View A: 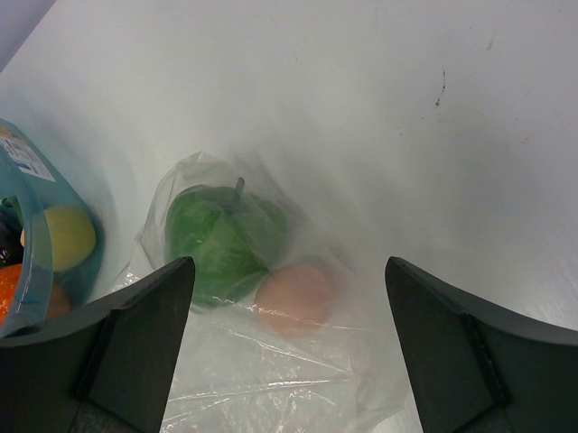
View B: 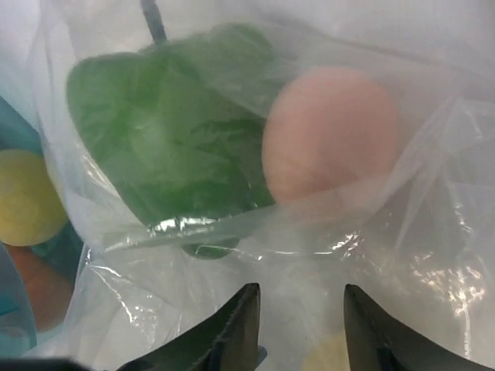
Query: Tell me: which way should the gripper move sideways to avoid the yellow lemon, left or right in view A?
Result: right
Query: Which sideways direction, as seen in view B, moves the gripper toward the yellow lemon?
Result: left
